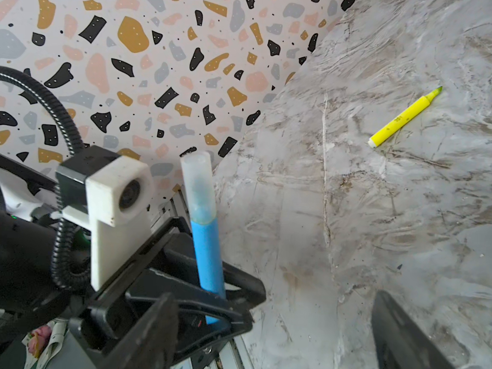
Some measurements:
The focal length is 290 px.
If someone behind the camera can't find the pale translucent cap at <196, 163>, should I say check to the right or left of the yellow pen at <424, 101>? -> left
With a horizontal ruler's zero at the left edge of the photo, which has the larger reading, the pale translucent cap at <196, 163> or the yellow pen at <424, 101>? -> the yellow pen
